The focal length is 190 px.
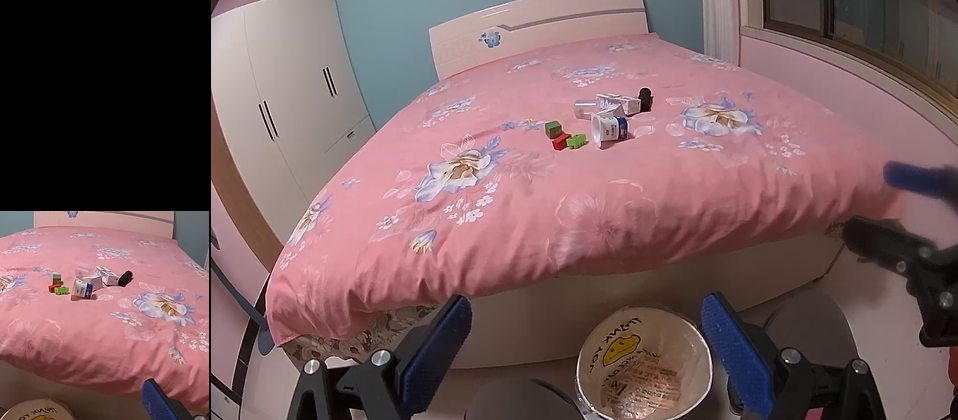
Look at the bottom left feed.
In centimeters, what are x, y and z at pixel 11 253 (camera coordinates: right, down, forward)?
(-54.9, -39.2, 100.8)

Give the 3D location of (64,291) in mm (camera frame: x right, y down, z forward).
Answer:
(-127, -79, 597)

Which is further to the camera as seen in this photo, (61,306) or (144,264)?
(144,264)

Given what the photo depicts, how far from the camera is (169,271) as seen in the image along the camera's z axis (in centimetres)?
95.1

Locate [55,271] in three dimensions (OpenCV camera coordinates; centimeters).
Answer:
(-20.1, -19.1, 76.8)

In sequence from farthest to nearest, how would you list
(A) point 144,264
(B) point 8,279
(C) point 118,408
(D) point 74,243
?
(D) point 74,243, (A) point 144,264, (B) point 8,279, (C) point 118,408

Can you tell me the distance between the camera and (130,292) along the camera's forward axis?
25.17 inches

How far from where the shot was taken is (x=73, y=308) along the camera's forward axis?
19.28 inches

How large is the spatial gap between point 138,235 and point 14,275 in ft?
5.46

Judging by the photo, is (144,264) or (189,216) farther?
(189,216)

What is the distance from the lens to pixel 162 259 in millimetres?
1164

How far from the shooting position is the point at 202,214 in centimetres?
193.2

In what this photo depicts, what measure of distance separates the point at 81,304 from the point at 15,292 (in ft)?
0.73

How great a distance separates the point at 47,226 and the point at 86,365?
7.632 feet

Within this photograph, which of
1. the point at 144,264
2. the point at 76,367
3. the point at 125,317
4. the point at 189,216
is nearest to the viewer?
the point at 76,367

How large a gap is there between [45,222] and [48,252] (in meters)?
1.47

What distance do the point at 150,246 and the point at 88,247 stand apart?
617 mm

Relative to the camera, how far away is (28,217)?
220.2 centimetres

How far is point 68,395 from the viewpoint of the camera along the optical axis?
0.53 m

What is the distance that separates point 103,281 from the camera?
0.70 metres

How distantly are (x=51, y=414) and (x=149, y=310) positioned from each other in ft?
1.51

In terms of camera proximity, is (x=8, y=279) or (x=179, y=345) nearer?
(x=179, y=345)

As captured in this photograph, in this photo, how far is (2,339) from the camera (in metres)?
0.37
